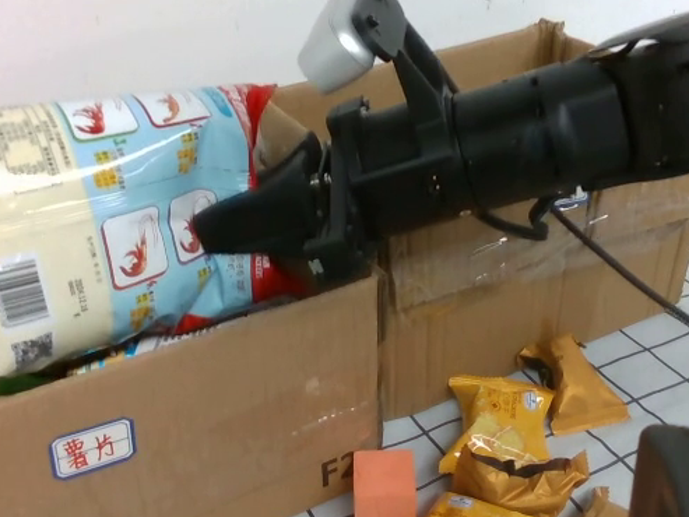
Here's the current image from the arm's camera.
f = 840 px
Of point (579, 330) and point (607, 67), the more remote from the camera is point (579, 330).
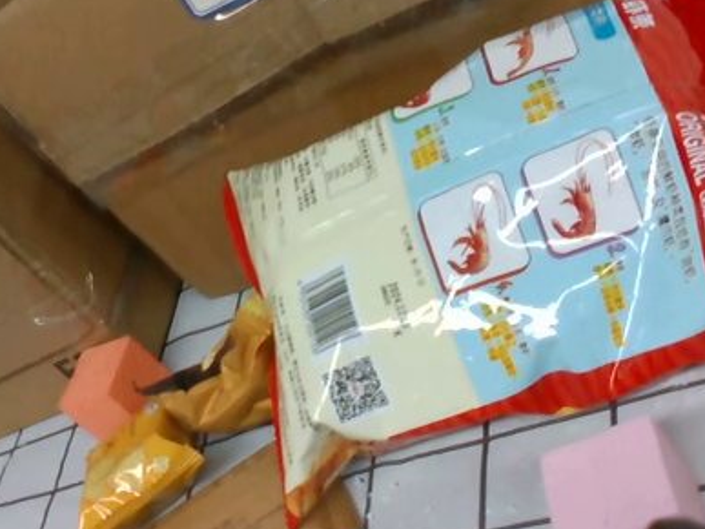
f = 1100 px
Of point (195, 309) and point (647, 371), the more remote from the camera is point (195, 309).
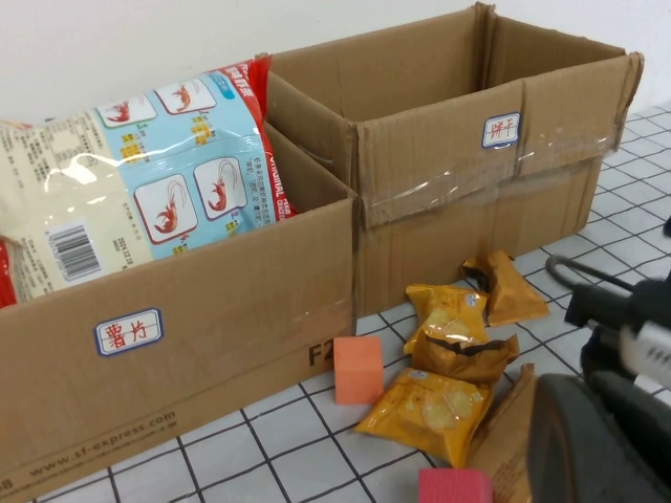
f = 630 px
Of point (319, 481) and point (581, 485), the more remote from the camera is point (319, 481).
